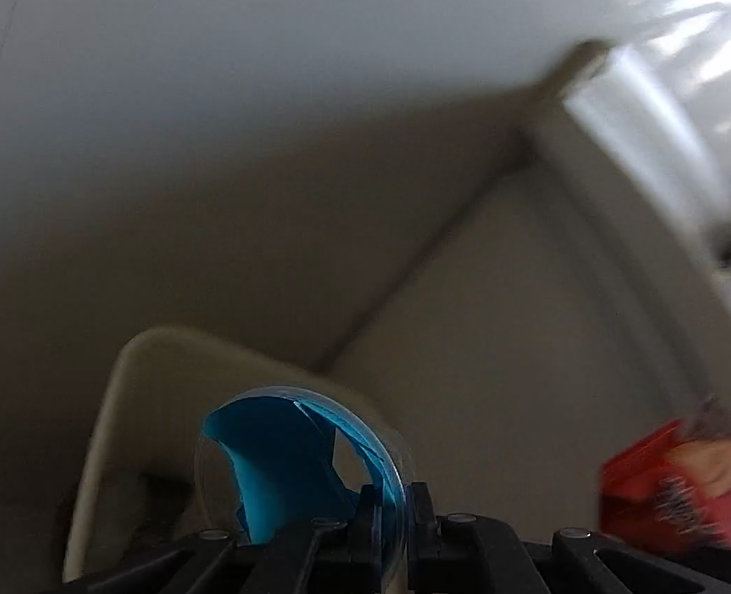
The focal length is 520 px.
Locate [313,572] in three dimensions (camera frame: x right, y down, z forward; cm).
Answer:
(-0.9, 4.7, 7.9)

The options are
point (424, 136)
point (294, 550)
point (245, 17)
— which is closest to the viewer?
point (294, 550)

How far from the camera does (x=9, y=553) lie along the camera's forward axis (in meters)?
0.457

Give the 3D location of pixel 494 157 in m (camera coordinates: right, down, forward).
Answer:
(0.081, -0.091, 0.314)

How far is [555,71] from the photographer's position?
26.9 centimetres

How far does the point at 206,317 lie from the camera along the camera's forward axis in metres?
0.359

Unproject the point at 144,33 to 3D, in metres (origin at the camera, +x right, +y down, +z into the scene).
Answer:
(-0.101, -0.125, 0.199)

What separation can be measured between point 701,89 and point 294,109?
0.289 m

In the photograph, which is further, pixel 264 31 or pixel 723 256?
pixel 723 256

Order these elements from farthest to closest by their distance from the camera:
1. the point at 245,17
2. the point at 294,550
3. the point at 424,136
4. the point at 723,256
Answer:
the point at 723,256, the point at 424,136, the point at 245,17, the point at 294,550

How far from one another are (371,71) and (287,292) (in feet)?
0.569

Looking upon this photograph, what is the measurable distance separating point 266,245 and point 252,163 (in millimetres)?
66

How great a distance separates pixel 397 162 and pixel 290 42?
0.340 ft

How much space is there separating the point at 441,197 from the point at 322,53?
13.3 centimetres

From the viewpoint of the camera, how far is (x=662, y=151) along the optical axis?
317 millimetres

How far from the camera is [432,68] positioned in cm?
25.5

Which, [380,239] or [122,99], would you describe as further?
[380,239]

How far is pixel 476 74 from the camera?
26.3 centimetres

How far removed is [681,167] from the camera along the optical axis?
0.336m

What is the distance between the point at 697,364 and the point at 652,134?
0.629 feet

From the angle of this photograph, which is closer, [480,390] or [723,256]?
[480,390]

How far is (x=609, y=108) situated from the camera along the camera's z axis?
0.916 ft

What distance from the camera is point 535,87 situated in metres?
0.276
